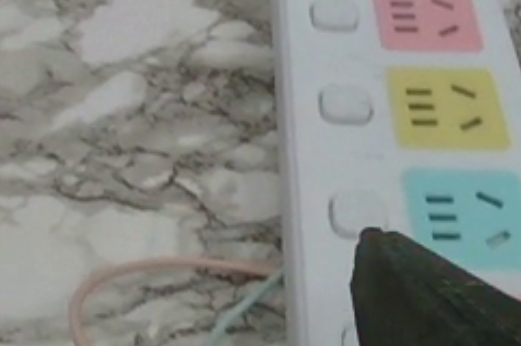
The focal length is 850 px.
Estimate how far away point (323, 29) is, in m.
0.289
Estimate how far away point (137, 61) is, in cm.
33.7
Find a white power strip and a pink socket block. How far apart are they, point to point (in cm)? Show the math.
White power strip: pixel (409, 137), depth ≈ 25.8 cm
Pink socket block: pixel (424, 18), depth ≈ 29.0 cm
Offset across the image ≈ 4.4 cm
Depth offset = 29.0 − 25.8 = 3.2 cm
Straight-line distance = √(offset across the image² + depth offset²) = √(4.4² + 3.2²) = 5.4 cm
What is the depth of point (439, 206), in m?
0.242
